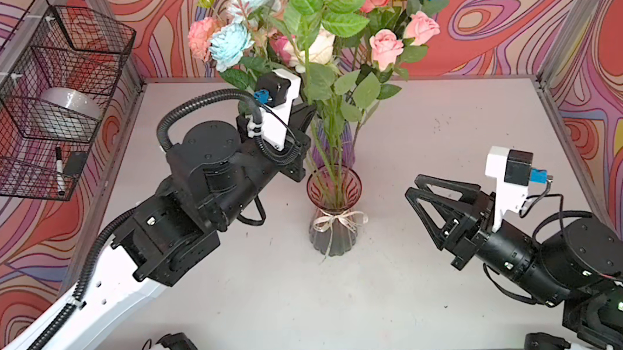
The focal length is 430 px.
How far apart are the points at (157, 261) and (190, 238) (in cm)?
3.5
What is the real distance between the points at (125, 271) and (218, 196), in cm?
11.2
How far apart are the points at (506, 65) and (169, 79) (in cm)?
100.6
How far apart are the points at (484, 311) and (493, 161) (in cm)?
49.3
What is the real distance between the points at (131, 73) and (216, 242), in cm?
90.1
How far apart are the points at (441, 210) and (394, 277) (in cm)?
37.9
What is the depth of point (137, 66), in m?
1.225
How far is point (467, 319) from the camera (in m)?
0.832
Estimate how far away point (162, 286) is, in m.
0.443
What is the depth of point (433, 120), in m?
1.148
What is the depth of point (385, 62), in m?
0.685
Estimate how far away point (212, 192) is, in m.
0.442
